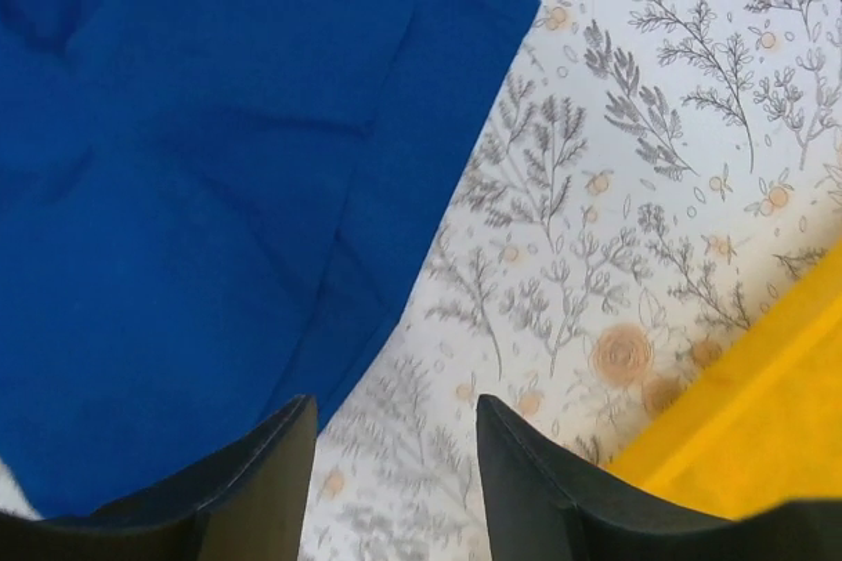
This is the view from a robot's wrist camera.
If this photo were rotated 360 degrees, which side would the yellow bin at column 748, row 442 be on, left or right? right
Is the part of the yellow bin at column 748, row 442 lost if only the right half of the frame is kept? no
